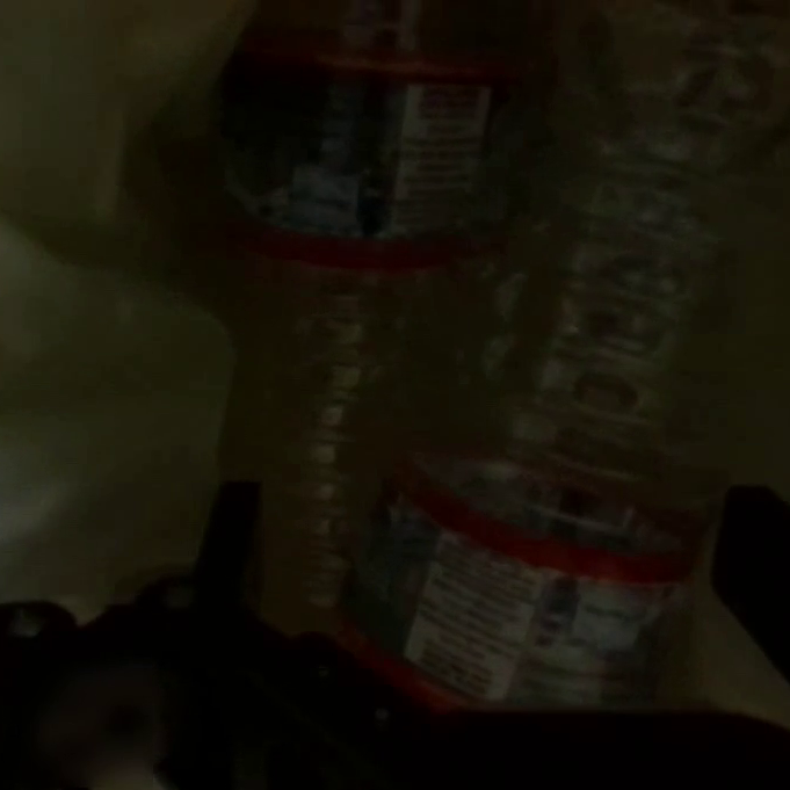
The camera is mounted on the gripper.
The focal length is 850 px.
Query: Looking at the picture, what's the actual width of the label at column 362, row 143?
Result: 0.029 meters, roughly.
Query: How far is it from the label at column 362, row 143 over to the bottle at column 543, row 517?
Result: About 0.071 meters, straight-line.
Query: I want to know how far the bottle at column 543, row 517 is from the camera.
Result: Roughly 0.148 meters from the viewpoint.
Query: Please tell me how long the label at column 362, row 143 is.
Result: I'd guess 0.047 meters.
